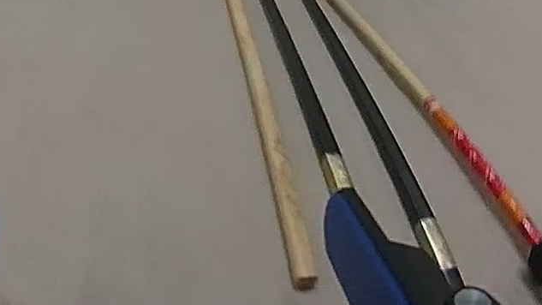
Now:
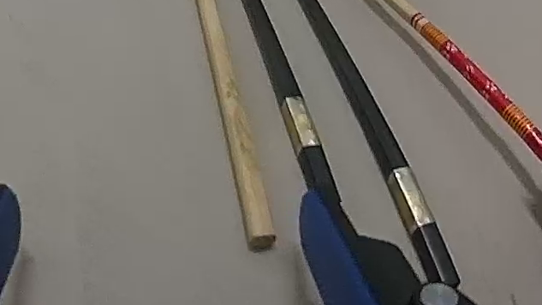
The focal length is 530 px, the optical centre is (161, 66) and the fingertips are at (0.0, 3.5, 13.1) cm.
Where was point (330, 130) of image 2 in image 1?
[363, 181]
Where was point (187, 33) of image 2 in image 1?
[232, 90]
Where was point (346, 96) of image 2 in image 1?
[379, 154]
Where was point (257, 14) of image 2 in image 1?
[298, 74]
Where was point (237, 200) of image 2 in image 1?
[282, 245]
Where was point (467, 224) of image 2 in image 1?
[482, 274]
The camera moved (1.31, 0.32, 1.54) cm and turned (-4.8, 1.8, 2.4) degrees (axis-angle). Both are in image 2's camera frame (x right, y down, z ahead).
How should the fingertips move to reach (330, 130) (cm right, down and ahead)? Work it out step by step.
Same point in image 1: (363, 181)
Lens distortion: too large to triangulate
Depth ≈ 16.0 cm
Right of the camera ≈ 5.3 cm
Down from the camera ≈ 2.0 cm
From the fingertips = (right, down, depth) - fingertips = (5.3, 2.0, 16.0) - (0.0, 3.5, 13.1) = (5.3, -1.5, 2.9) cm
Would the fingertips close on that exact spot? no
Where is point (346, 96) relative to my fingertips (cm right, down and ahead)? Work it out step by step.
Same point in image 1: (379, 154)
Lens distortion: too large to triangulate
Depth ≈ 17.1 cm
Right of the camera ≈ 6.2 cm
Down from the camera ≈ 1.0 cm
From the fingertips = (right, down, depth) - fingertips = (6.2, 1.0, 17.1) - (0.0, 3.5, 13.1) = (6.2, -2.5, 4.0) cm
Would the fingertips close on that exact spot? no
